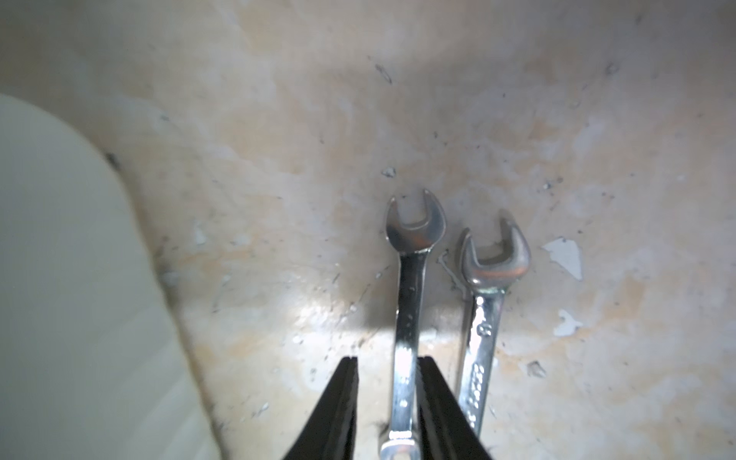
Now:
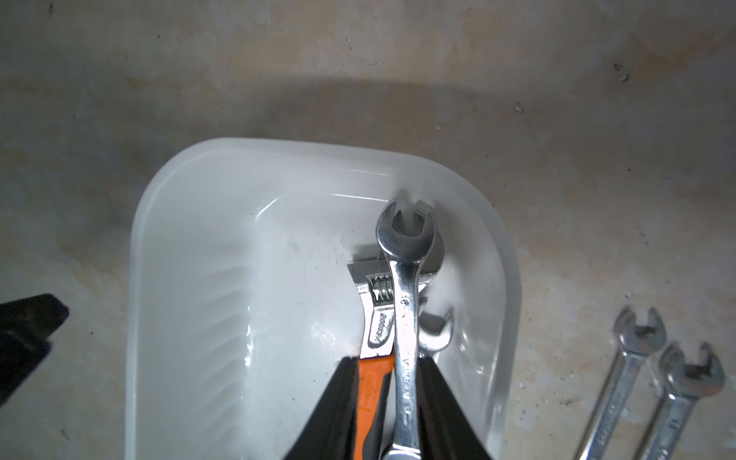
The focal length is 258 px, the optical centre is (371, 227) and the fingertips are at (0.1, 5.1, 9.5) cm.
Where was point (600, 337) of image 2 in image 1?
[372, 246]
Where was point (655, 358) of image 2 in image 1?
[449, 252]
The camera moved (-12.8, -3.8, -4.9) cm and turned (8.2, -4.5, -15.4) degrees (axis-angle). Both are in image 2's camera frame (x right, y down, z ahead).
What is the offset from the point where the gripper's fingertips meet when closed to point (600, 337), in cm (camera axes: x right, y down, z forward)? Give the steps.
Match in image 1: (372, 246)
Lens distortion: small
With the camera's turn undone = (372, 246) rotated by (-8.2, 4.5, 15.4) degrees = (382, 286)
Shift in x = 382 - 600 = -218 px
Pixels from centre = 382 - 371 = 11 px
Depth = (focal length · move right - pixels from centre · move ahead) / shift = (258 · (-12.8) - 11 · (-4.9)) / (-218) = (-3302.4 - (-53.9)) / (-218) = -3248.5 / (-218) = 14.9 cm
Right of the camera ≈ 13.2 cm
Down from the camera ≈ 6.0 cm
From the fingertips = (right, down, depth) - fingertips = (13.2, 6.0, 14.9) - (0.1, 5.1, 9.5) = (13.1, 0.9, 5.4) cm
Between the fingers? no
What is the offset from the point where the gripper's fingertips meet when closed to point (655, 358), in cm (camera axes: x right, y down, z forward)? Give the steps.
Match in image 1: (449, 252)
Lens distortion: small
With the camera's turn undone = (449, 252) rotated by (-8.2, 4.5, 15.4) degrees = (459, 315)
Shift in x = 459 - 655 = -196 px
Pixels from centre = 459 - 371 = 88 px
Depth = (focal length · move right - pixels from centre · move ahead) / shift = (258 · (-12.8) - 88 · (-4.9)) / (-196) = (-3302.4 - (-431.2)) / (-196) = -2871.2 / (-196) = 14.6 cm
Right of the camera ≈ 16.1 cm
Down from the camera ≈ 7.0 cm
From the fingertips = (right, down, depth) - fingertips = (16.1, 7.0, 14.6) - (0.1, 5.1, 9.5) = (16.0, 1.9, 5.1) cm
Between the fingers? no
